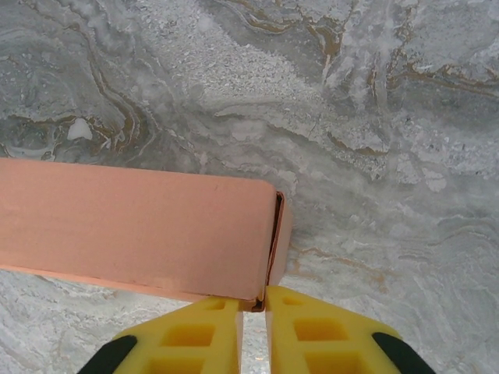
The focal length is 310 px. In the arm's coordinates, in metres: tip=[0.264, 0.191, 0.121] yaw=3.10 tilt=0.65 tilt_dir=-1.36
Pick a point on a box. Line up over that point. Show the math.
Box: pixel (174, 235)
Spot straight below the gripper: (253, 302)
Offset right in the picture ≈ -0.023 m
Offset up in the picture ≈ 0.020 m
Picture right, in the arm's axes = (cos(yaw), sin(yaw)) = (cos(3.10), sin(3.10)) = (-0.999, 0.042)
Picture up, in the arm's axes = (-sin(yaw), cos(yaw)) = (-0.042, -0.999)
Move = offset right * picture right + offset up * picture up = -0.023 * (-0.999, 0.042) + 0.020 * (-0.042, -0.999) = (0.022, -0.021) m
New position = tip + move = (0.264, 0.191) + (0.022, -0.021) = (0.286, 0.170) m
Distance to move = sqrt(0.022^2 + (-0.021)^2) = 0.030 m
Already lined up (within 0.02 m)? 0.030 >= 0.02, so no
